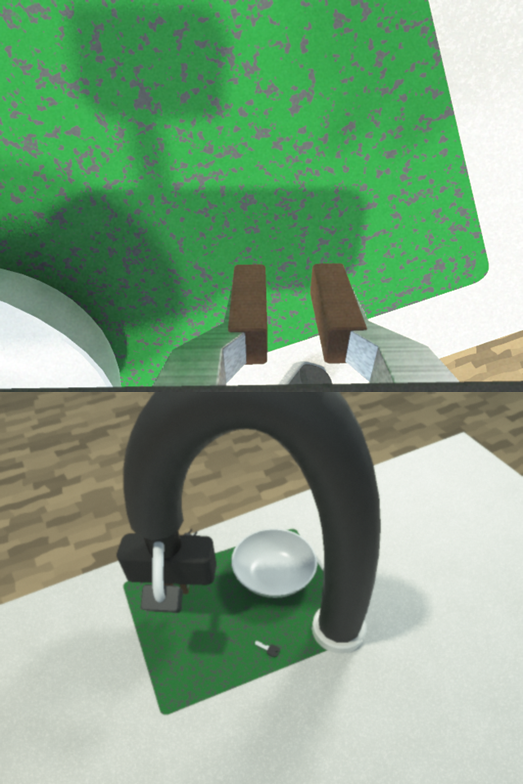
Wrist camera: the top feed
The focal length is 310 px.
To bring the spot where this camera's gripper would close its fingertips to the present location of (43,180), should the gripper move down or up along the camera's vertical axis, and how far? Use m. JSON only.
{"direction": "up", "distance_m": 0.038}

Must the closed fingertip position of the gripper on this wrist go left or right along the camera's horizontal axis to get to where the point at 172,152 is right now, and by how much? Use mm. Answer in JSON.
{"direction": "left", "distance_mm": 51}

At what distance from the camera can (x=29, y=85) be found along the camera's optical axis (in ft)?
0.427

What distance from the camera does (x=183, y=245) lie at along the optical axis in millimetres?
167

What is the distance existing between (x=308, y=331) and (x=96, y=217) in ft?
0.469

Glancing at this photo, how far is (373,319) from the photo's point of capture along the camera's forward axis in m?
0.192

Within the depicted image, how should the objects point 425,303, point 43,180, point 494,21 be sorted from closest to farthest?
point 494,21
point 43,180
point 425,303

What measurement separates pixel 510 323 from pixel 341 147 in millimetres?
165

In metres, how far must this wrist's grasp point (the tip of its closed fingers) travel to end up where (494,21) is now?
0.127

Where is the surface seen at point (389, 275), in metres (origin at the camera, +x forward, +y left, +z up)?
(0.175, -0.073, -0.045)

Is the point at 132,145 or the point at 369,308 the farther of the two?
the point at 369,308

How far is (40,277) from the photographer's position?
0.582 ft

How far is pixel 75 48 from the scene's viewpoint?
0.406 feet

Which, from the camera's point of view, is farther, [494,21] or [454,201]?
[454,201]

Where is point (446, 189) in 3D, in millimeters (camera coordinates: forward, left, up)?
(150, -91, 3)

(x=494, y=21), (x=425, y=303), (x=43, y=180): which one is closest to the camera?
(x=494, y=21)

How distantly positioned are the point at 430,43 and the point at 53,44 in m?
0.150

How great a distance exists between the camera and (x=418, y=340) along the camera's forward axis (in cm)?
20.0

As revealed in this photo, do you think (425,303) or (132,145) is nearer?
(132,145)

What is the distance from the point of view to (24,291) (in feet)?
0.452

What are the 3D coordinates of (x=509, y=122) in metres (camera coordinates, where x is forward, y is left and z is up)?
(0.136, -0.110, 0.032)

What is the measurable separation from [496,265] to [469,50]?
0.390 ft

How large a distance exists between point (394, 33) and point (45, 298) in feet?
0.624

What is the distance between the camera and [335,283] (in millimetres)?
99

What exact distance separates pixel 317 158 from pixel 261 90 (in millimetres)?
40

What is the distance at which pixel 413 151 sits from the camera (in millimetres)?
142

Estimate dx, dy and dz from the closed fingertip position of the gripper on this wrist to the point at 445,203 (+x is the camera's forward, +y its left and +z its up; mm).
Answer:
(43, -83, 26)
